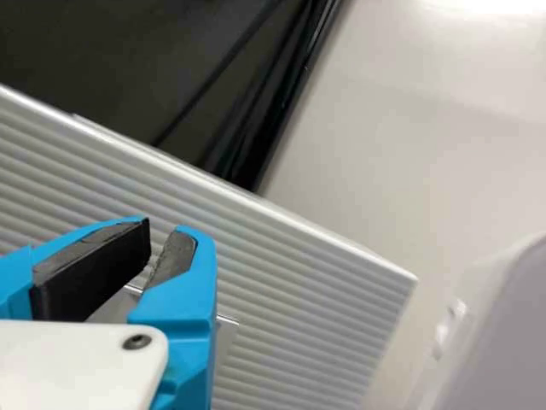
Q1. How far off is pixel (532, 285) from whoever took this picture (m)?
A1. about 0.183 m

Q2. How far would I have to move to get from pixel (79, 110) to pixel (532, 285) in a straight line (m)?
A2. about 0.603 m

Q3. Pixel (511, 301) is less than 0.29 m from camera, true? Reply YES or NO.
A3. YES

